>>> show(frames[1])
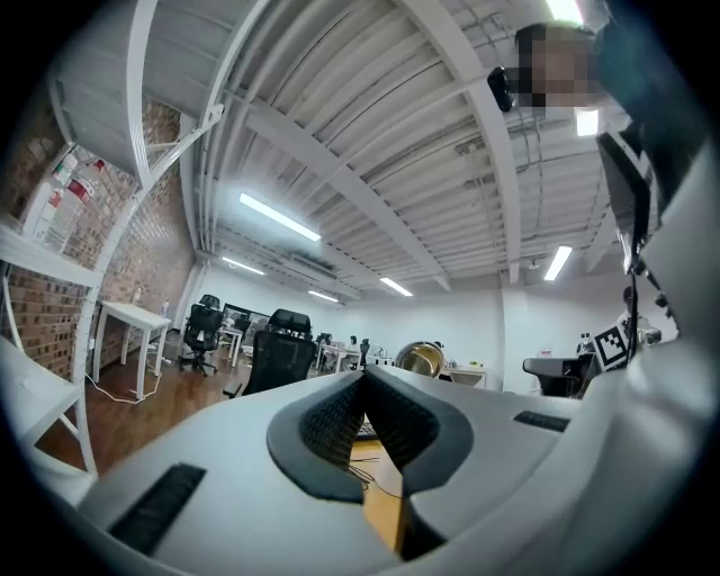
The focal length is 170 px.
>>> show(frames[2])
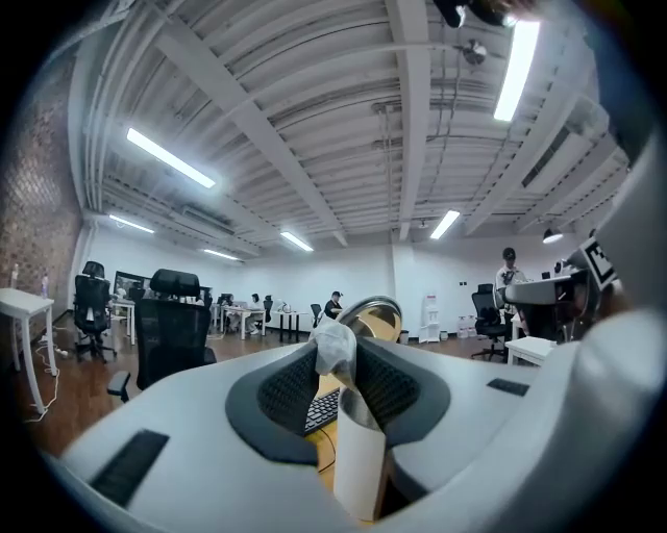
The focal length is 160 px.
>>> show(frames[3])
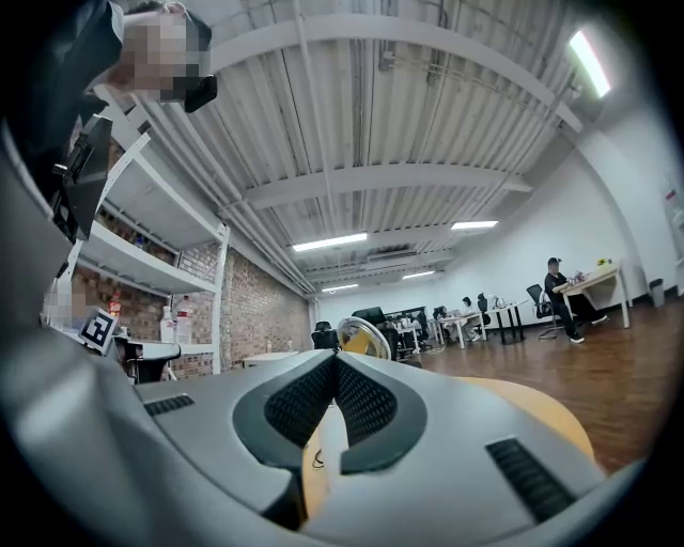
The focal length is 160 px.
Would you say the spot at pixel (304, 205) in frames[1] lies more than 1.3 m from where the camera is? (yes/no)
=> yes
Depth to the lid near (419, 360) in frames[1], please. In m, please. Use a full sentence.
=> The lid near (419, 360) in frames[1] sits 0.39 m from the camera.
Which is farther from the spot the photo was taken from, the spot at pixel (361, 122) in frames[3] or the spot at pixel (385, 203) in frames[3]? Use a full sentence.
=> Between the spot at pixel (361, 122) in frames[3] and the spot at pixel (385, 203) in frames[3], the more distant from the lens is the spot at pixel (385, 203) in frames[3].
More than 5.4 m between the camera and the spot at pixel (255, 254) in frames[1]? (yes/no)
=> no
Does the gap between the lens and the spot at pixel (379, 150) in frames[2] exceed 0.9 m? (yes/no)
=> yes
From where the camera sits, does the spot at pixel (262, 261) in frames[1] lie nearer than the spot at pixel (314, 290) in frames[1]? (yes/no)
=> yes
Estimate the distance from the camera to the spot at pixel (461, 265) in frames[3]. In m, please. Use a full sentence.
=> The spot at pixel (461, 265) in frames[3] appears at a camera distance of 3.98 m.
